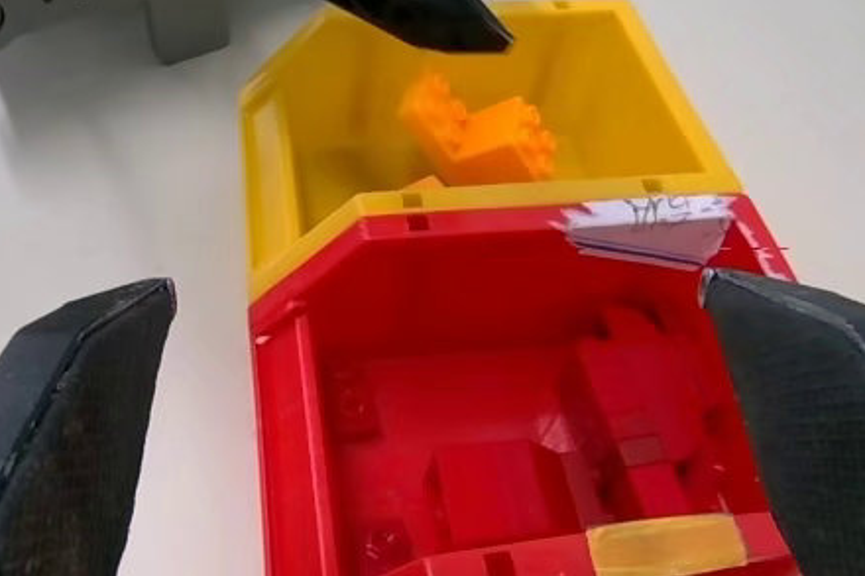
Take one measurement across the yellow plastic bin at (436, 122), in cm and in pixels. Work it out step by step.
True span ~ 17.7 cm
Endpoints: (246, 164), (668, 72)
Span in the image = sqrt((668 - 246)**2 + (164 - 72)**2) = 432 px
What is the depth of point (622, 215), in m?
0.258
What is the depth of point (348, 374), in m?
0.291
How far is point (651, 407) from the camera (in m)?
0.261
